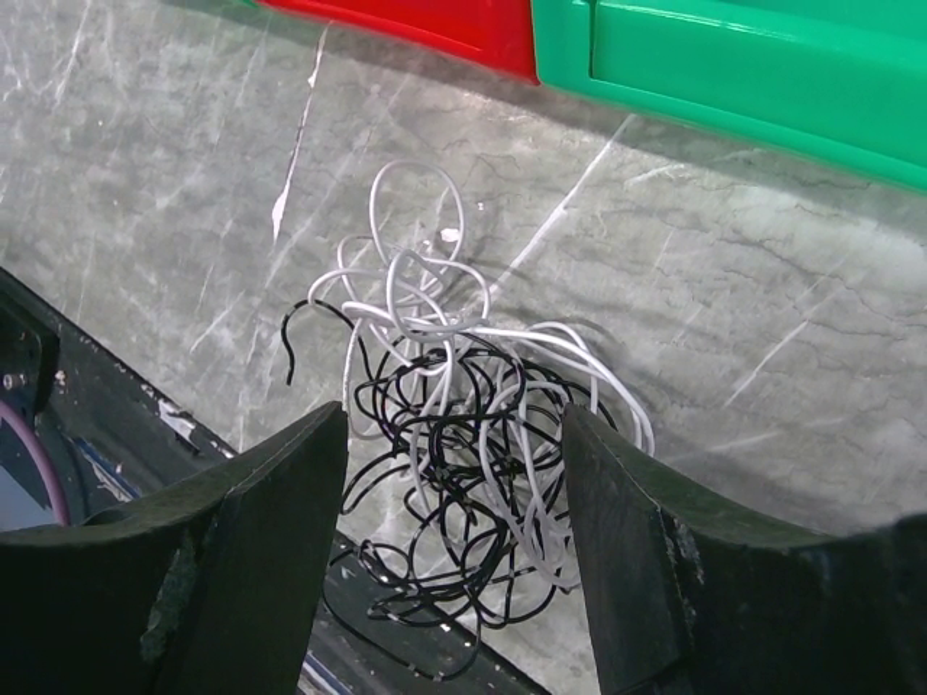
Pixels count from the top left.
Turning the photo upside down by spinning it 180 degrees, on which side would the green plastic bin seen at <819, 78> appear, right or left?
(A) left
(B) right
A
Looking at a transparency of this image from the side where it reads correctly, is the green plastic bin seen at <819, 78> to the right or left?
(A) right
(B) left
A
